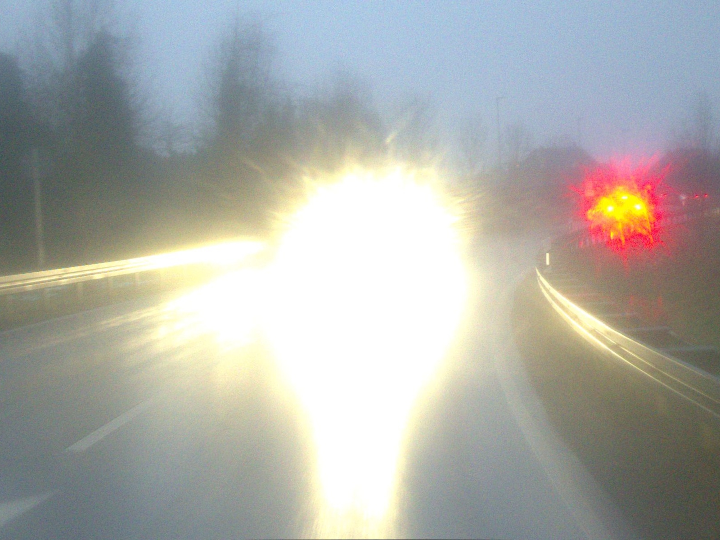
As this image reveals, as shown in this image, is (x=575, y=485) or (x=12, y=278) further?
(x=12, y=278)

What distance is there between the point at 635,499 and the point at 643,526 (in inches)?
38.2

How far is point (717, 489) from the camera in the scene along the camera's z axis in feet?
31.7

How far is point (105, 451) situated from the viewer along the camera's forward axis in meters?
10.9

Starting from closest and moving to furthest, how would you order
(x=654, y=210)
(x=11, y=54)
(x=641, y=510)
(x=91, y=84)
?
(x=641, y=510)
(x=91, y=84)
(x=11, y=54)
(x=654, y=210)

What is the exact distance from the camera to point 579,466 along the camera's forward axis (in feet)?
35.2

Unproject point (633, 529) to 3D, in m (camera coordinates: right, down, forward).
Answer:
(1.51, 1.42, 8.49)

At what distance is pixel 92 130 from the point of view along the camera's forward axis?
38438 mm

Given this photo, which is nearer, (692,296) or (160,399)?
(160,399)

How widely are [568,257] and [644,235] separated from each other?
5523 cm

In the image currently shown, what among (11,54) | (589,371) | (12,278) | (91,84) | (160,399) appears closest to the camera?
(160,399)

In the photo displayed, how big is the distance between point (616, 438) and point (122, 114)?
27.9 m

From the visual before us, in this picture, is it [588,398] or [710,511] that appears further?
[588,398]

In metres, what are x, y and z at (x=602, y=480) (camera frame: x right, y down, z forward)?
(1.58, 1.37, 10.07)

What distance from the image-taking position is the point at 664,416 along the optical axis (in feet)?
45.5

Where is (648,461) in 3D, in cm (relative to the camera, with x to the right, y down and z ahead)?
(203, 133, 1084)

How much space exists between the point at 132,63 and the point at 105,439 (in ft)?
92.4

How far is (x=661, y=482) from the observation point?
1009 centimetres

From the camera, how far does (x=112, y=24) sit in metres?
38.3

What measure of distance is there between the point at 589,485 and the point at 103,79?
30.1m

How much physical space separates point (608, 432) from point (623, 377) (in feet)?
14.0

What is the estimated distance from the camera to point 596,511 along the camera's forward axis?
8801 mm

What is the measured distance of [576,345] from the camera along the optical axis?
21729 mm
